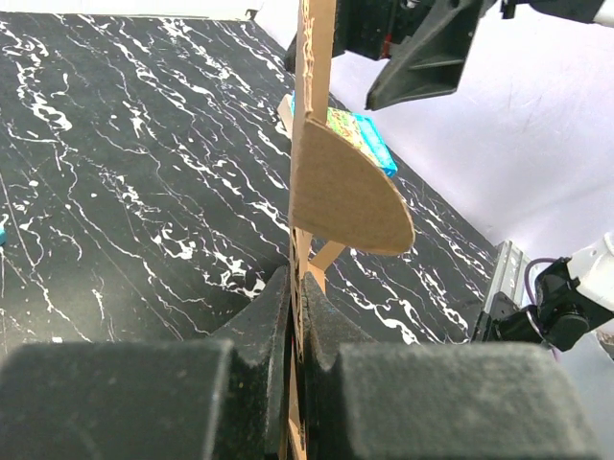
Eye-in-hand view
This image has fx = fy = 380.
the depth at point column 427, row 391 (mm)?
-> 31 millimetres
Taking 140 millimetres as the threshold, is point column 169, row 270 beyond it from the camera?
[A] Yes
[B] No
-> [A] Yes
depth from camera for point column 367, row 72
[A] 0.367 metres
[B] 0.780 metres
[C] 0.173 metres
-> [B] 0.780 metres
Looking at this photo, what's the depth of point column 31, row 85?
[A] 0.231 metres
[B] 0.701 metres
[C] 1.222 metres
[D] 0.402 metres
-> [D] 0.402 metres
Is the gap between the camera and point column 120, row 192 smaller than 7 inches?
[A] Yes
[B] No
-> [B] No
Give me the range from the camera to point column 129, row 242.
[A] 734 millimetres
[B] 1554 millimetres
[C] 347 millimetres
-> [C] 347 millimetres
